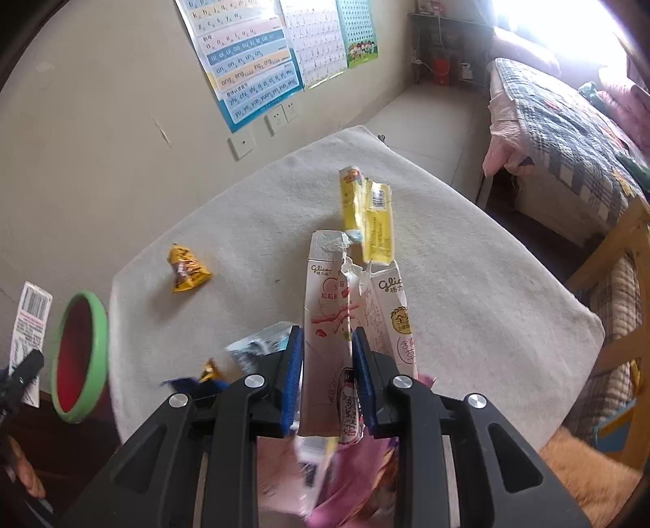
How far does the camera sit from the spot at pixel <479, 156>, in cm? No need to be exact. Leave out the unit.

99

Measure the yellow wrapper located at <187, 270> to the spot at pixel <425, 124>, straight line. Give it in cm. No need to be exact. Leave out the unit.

152

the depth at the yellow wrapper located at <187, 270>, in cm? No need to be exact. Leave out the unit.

27

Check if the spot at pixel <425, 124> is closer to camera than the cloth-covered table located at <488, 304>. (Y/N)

N

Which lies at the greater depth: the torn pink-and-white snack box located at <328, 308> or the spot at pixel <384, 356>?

torn pink-and-white snack box located at <328, 308>

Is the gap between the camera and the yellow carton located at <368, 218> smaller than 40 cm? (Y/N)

Y

